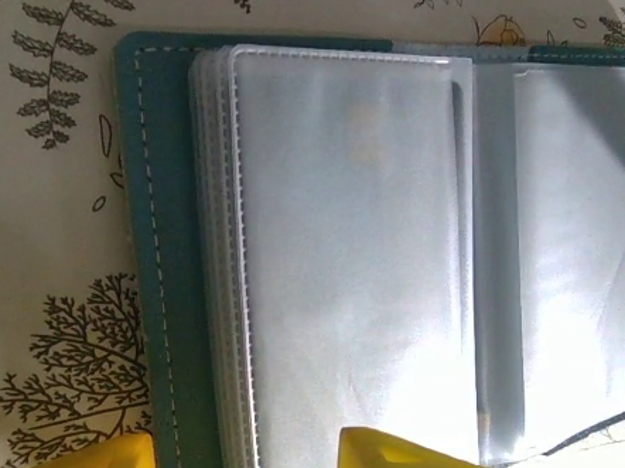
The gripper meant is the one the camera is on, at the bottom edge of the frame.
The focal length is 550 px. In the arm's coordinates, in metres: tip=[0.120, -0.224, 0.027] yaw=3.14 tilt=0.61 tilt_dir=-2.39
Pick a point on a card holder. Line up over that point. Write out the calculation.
Card holder: pixel (161, 269)
Spot straight below the gripper: (239, 452)
Offset right in the picture ≈ -0.011 m
Offset up in the picture ≈ 0.033 m
Picture right, in the arm's axes = (cos(yaw), sin(yaw)) = (cos(3.14), sin(3.14)) = (-1.000, 0.002)
Picture up, in the arm's axes = (-sin(yaw), cos(yaw)) = (-0.002, -1.000)
Move = offset right × picture right + offset up × picture up = -0.011 × (-1.000, 0.002) + 0.033 × (-0.002, -1.000) = (0.011, -0.033) m
Target = tip + move = (0.120, -0.224) + (0.011, -0.033) = (0.131, -0.257) m
Length of the move = √(0.011² + (-0.033)²) = 0.035 m
Already lined up (within 0.02 m)? 0.035 ≥ 0.02, so no
